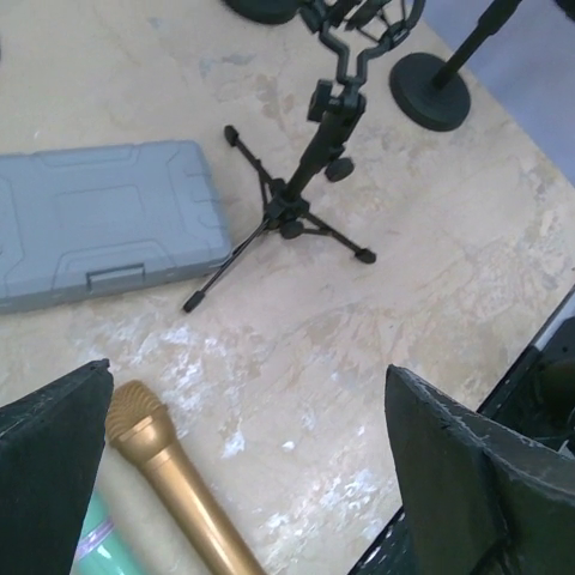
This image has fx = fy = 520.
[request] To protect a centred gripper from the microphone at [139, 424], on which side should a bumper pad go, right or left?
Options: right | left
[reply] left
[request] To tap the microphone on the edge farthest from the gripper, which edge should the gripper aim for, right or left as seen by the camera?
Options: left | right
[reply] left
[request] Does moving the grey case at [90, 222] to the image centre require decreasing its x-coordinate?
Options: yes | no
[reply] no
